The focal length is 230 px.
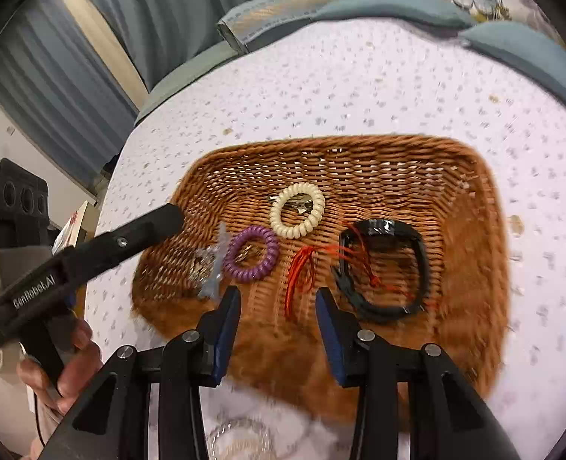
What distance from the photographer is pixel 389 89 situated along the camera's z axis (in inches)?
11.38

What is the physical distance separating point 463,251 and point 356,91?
0.991 feet

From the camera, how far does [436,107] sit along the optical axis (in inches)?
9.43

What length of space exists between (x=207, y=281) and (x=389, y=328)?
15.8cm

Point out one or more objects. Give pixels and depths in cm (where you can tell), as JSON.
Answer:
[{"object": "wicker basket", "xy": [477, 224]}, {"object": "whole black watch", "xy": [386, 269], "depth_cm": 15.3}]

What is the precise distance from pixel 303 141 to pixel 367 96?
197mm

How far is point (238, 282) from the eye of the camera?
7.56 inches

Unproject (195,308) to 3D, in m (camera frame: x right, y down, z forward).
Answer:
(-0.079, 0.071, 0.189)

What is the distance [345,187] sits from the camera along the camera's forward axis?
7.62 inches

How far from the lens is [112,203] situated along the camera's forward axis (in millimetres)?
432

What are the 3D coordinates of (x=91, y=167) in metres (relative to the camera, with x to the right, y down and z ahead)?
(-1.990, -0.665, 1.704)

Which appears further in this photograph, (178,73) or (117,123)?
(117,123)

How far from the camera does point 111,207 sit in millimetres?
424

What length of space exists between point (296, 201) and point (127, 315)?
0.26m

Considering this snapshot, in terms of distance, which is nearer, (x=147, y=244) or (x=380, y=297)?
(x=147, y=244)

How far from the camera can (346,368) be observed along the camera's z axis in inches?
2.56

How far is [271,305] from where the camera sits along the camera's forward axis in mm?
175

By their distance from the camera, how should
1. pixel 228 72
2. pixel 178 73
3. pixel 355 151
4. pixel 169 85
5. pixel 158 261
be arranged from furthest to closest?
1. pixel 178 73
2. pixel 169 85
3. pixel 228 72
4. pixel 158 261
5. pixel 355 151
